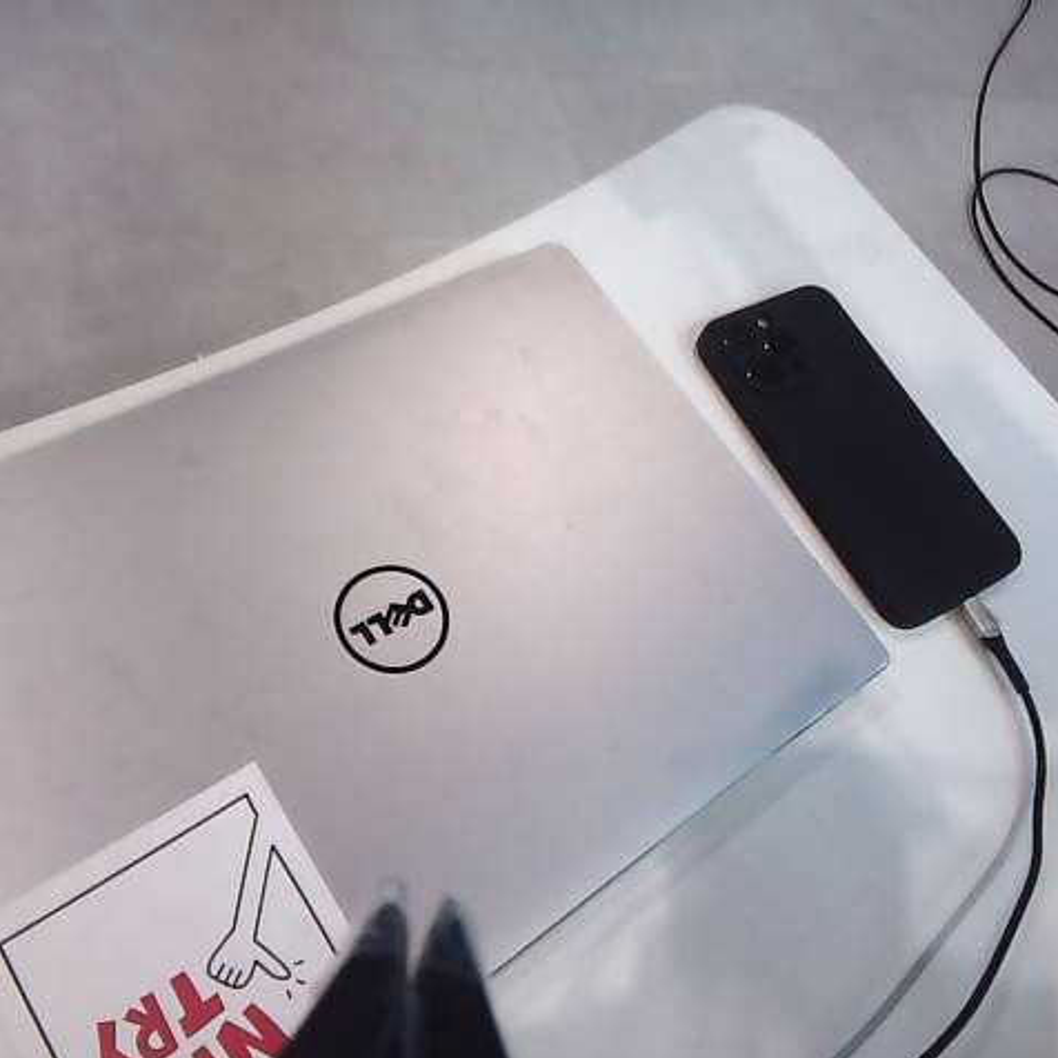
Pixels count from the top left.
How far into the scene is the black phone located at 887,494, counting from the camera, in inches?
Roughly 17.2 in.
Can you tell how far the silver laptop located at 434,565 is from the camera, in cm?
Roughly 36.6 cm.
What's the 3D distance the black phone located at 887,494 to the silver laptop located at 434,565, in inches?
Roughly 8.1 in.
